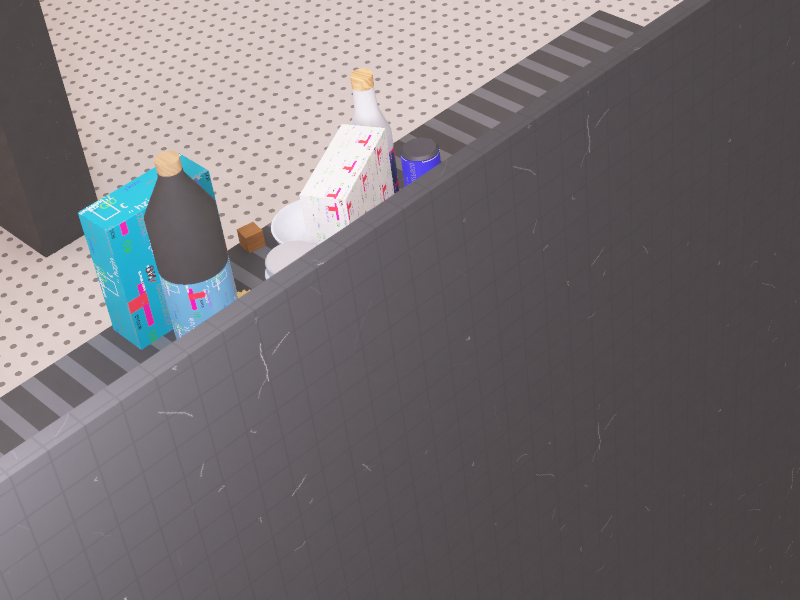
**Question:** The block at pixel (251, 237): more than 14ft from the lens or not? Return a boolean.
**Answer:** false

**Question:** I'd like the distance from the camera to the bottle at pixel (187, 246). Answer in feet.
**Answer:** 5.9ft

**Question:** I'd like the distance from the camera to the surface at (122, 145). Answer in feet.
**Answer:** 12.8ft

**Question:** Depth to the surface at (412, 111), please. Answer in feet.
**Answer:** 12.7ft

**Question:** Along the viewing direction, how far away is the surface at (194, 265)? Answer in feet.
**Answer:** 6.0ft

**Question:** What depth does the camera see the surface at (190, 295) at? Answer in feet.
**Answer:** 6.1ft

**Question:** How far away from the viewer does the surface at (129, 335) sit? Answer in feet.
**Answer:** 6.6ft

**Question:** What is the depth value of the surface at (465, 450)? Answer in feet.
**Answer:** 4.6ft

